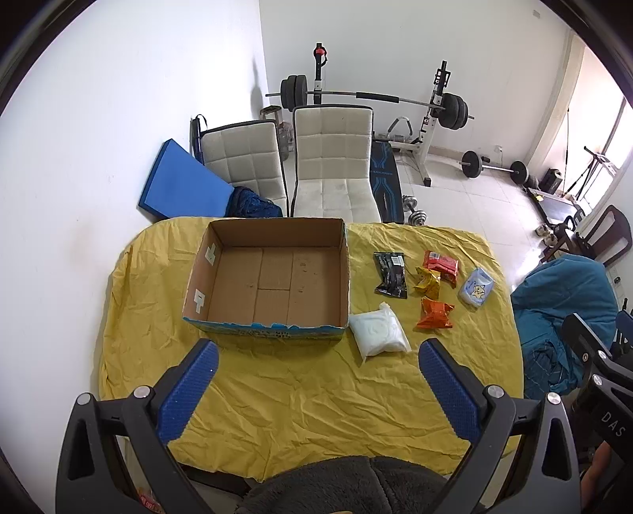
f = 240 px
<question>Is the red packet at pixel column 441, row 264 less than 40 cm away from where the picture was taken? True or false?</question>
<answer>False</answer>
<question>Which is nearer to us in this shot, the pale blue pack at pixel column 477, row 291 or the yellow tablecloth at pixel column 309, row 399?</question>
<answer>yellow tablecloth</answer>
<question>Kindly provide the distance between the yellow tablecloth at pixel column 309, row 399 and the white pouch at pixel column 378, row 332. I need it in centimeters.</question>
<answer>19.5</answer>
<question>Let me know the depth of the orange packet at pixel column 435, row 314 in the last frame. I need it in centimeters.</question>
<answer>48.7</answer>
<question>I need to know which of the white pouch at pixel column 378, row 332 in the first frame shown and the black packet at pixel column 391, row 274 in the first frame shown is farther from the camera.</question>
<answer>black packet</answer>
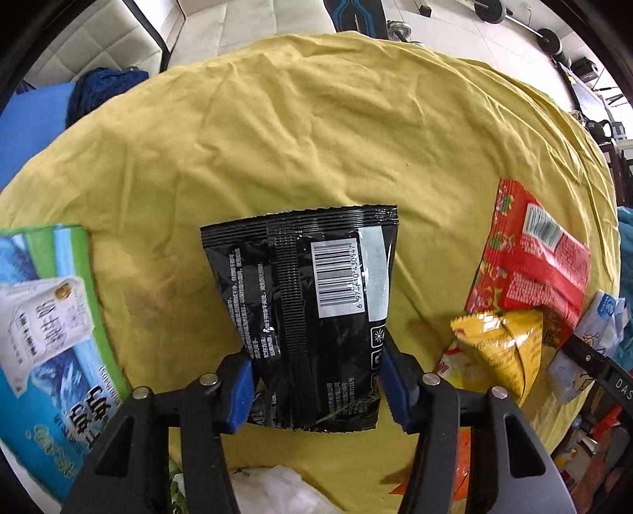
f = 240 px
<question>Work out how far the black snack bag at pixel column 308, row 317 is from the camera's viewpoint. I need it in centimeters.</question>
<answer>8.6</answer>
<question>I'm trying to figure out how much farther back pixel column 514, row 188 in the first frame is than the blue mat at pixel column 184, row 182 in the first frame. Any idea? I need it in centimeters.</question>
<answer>116.7</answer>
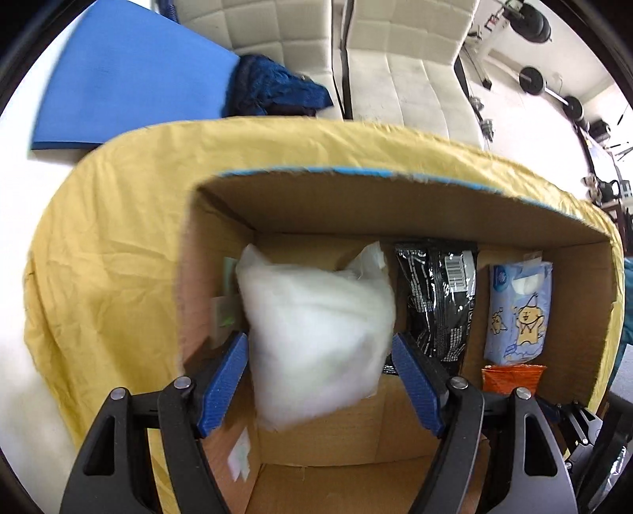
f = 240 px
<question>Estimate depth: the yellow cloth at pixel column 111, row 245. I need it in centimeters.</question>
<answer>18.7</answer>
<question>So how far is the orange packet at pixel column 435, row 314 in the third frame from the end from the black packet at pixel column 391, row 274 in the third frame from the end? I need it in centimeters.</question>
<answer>14.9</answer>
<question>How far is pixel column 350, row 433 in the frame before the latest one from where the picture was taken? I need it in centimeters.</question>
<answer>10.8</answer>
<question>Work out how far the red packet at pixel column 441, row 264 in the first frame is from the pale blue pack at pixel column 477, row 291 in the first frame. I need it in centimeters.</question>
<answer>12.1</answer>
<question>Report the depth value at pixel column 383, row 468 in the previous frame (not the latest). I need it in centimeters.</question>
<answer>11.4</answer>
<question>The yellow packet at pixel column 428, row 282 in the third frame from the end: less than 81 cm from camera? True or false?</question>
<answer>True</answer>
